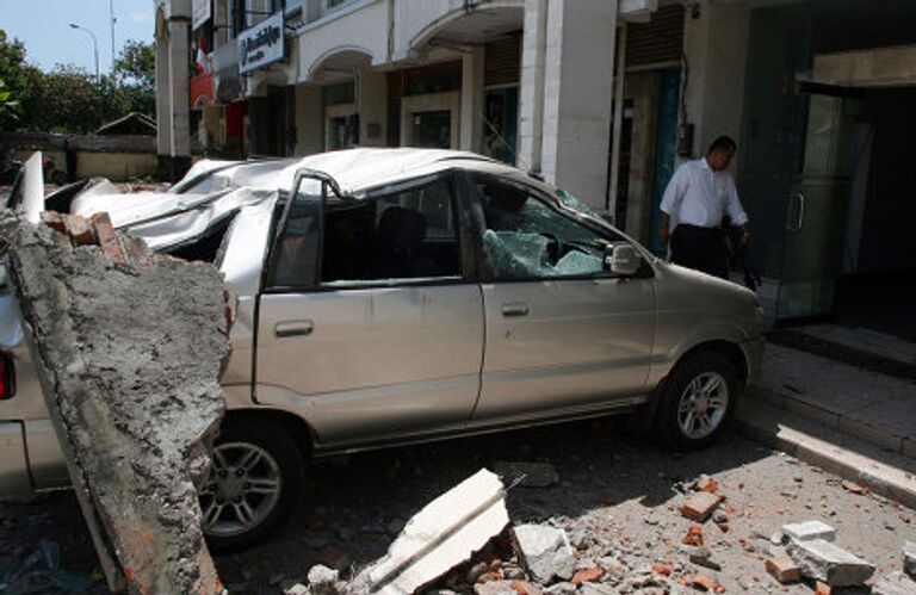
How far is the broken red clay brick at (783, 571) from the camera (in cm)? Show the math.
Edge pixels: (766, 569), (800, 570)
True span ≈ 15.5 cm
Span in the image = √((800 − 766)² + (570 − 569)²) = 34 px
Focal length ≈ 790 px
Depth = focal length × true span ÷ span in the image = 790 × 15.5 ÷ 34 = 360.1 cm
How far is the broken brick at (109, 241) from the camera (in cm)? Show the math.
Edge pixels: (95, 213), (121, 263)
True span ≈ 23.3 cm
Span in the image = √((121 − 95)² + (263 − 213)²) = 56 px
Depth = focal length × true span ÷ span in the image = 790 × 23.3 ÷ 56 = 328.7 cm
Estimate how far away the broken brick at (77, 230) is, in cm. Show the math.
Edge pixels: (66, 230), (93, 230)
True span ≈ 10.9 cm
Span in the image = 93 − 66 = 27 px
Depth = focal length × true span ÷ span in the image = 790 × 10.9 ÷ 27 = 318.9 cm
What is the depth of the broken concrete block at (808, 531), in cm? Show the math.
Edge pixels: (780, 529), (836, 530)
True span ≈ 26.5 cm
Span in the image = √((836 − 780)² + (530 − 529)²) = 56 px
Depth = focal length × true span ÷ span in the image = 790 × 26.5 ÷ 56 = 373.8 cm
